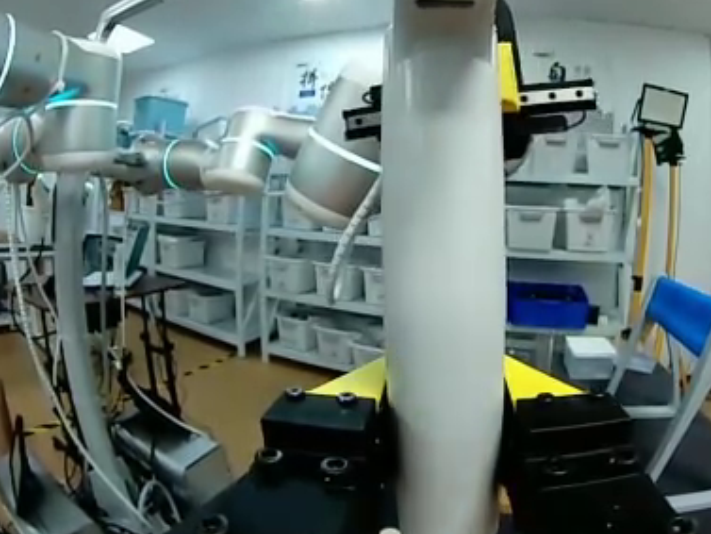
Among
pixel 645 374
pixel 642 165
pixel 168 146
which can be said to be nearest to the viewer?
pixel 645 374

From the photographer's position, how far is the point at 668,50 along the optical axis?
6.095 ft

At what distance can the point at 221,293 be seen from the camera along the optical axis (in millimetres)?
3300

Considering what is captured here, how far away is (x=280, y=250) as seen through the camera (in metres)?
3.230

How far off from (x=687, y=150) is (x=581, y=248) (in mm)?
1236

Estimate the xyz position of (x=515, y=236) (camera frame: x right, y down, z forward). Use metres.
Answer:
(0.831, -0.150, 1.950)

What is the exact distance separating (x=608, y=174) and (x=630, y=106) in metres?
0.831

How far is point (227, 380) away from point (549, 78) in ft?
9.799

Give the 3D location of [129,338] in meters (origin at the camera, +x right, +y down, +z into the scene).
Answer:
(-1.987, 0.661, 3.012)

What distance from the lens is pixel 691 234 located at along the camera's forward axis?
195.8 cm

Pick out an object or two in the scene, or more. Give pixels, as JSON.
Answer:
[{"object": "pipette", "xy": [446, 246]}]

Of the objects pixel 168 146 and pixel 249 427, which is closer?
pixel 168 146

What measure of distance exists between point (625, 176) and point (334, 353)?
6.738 ft

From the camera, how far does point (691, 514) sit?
0.278m

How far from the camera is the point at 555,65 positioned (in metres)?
2.248

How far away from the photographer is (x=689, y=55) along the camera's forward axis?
70.36 inches

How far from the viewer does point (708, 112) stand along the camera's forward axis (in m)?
1.792

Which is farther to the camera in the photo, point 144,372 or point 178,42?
point 178,42
